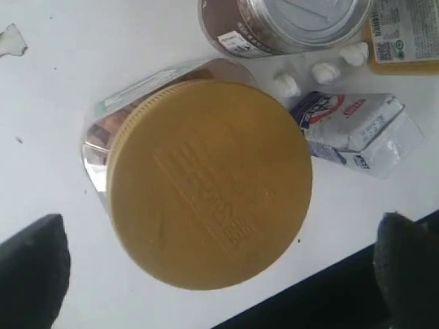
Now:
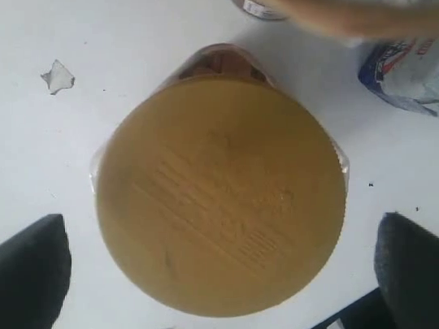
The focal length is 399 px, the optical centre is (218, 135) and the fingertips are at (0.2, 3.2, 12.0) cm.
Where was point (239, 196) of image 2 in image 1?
[235, 185]
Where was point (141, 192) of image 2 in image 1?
[158, 164]
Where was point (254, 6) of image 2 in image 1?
[236, 39]
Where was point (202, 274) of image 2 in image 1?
[187, 248]
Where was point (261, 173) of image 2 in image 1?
[257, 171]
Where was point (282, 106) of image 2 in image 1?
[285, 121]
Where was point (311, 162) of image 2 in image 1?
[294, 170]
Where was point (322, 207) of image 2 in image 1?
[292, 208]
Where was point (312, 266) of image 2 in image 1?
[273, 254]
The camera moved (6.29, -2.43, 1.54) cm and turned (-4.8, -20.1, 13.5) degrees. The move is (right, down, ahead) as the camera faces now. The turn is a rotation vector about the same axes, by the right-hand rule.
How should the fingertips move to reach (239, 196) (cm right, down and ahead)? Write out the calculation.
Same point in image 1: (235, 185)
Lens distortion: small
With the camera's turn undone = (235, 185) rotated by (4.8, 20.1, -13.5) degrees = (390, 131)
Shift in x = 390 - 239 = 151 px
Pixels from centre = 390 - 218 = 172 px
Depth = (focal length * move right - pixels from centre * move ahead) / shift = (399 * 6.29 - 172 * 1.54) / 151 = (2509.71 - 264.88) / 151 = 2244.83 / 151 = 14.9 cm
Right of the camera = (x - centre x) * depth / focal length = (239 - 218) * 14.9 / 399 = 0.8 cm
Down from the camera = (y - centre y) * depth / focal length = (196 - 135) * 14.9 / 399 = 2.3 cm
Offset = (right, down, depth) - fingertips = (0.8, 2.3, 14.9) - (0.2, 3.2, 12.0) = (0.6, -0.9, 2.9) cm
Between the fingers? no
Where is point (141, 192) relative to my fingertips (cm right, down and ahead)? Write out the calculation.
Same point in image 1: (158, 164)
Lens distortion: small
With the camera's turn undone = (158, 164) rotated by (4.8, 20.1, -13.5) degrees = (303, 127)
Shift in x = 303 - 141 = 162 px
Pixels from centre = 303 - 218 = 85 px
Depth = (focal length * move right - pixels from centre * move ahead) / shift = (399 * 6.29 - 85 * 1.54) / 162 = (2509.71 - 130.9) / 162 = 2378.81 / 162 = 14.7 cm
Right of the camera = (x - centre x) * depth / focal length = (141 - 218) * 14.7 / 399 = -2.8 cm
Down from the camera = (y - centre y) * depth / focal length = (192 - 135) * 14.7 / 399 = 2.1 cm
Offset = (right, down, depth) - fingertips = (-2.8, 2.1, 14.7) - (0.2, 3.2, 12.0) = (-3.0, -1.1, 2.7) cm
Between the fingers? no
